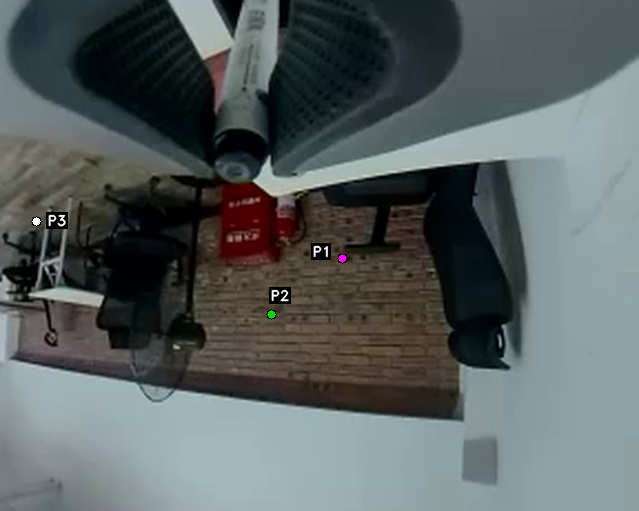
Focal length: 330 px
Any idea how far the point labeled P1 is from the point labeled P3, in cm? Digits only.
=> 263
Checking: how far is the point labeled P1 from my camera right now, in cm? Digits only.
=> 199
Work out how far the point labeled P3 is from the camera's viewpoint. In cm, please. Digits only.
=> 235
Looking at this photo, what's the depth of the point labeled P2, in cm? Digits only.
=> 206
